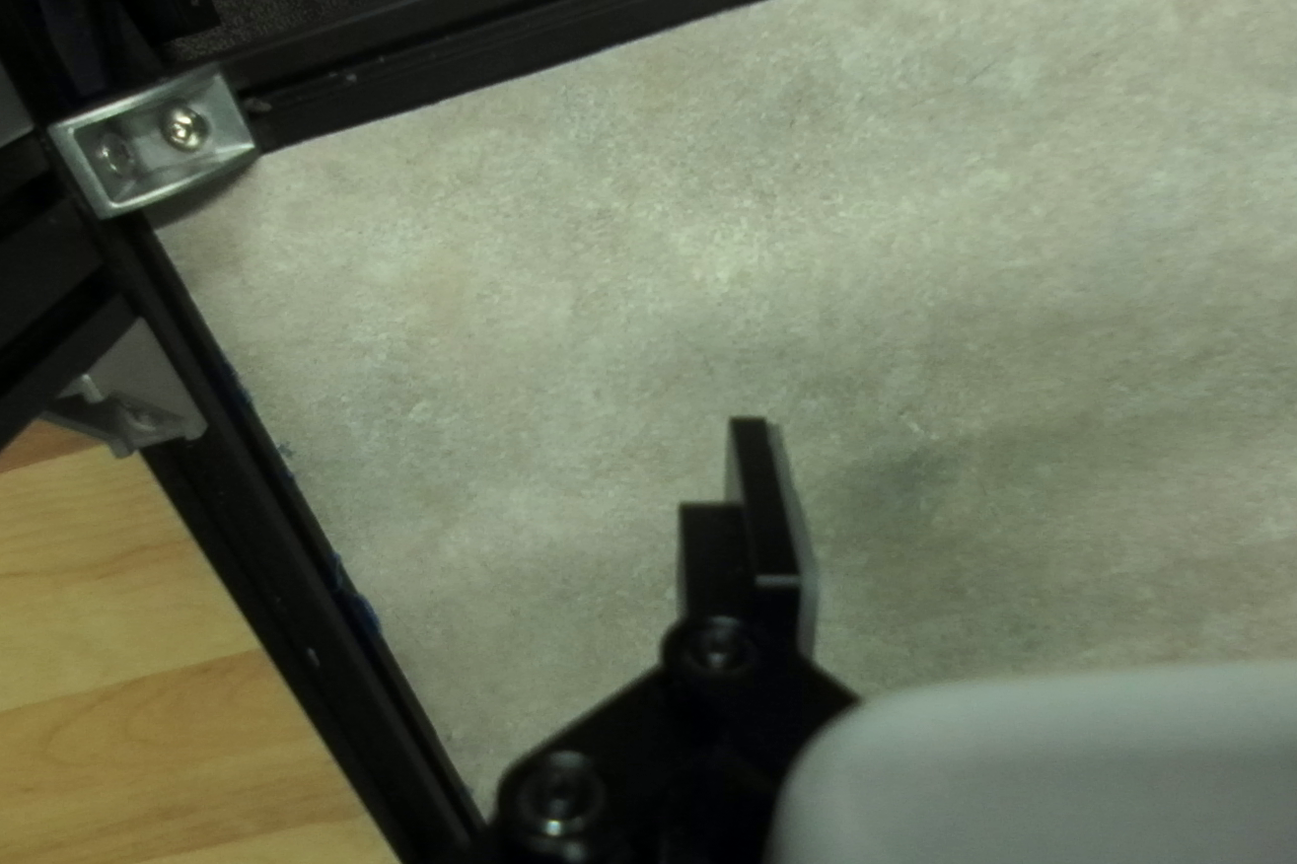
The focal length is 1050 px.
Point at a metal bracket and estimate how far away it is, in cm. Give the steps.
Location: (159, 141)
Edges: (73, 174), (240, 111)
Apparent size = √((240 − 73)² + (174 − 111)²) = 178 px
True size ≈ 3.4 cm
Distance = focal length × true size ÷ apparent size = 1050 × 3.4 ÷ 178 = 20.1 cm
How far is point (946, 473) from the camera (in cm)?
26.8
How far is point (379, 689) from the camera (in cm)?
28.2
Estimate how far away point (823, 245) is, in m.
0.23
